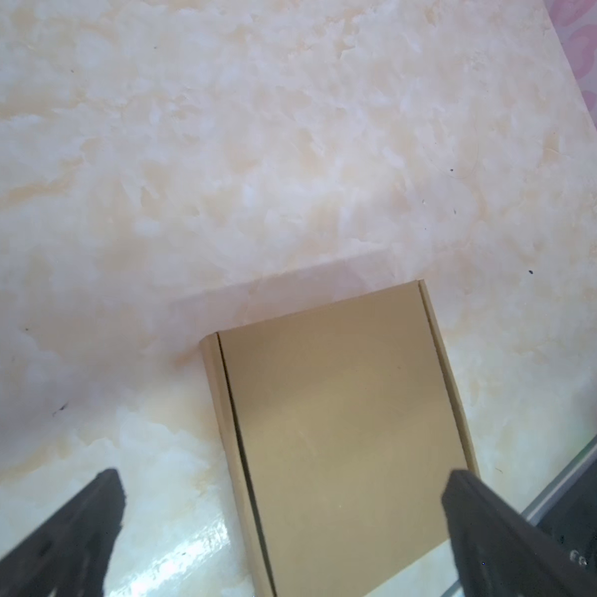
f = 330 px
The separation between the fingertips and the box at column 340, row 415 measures 11 centimetres.
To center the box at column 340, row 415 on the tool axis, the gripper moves 3 centimetres right and 6 centimetres down.
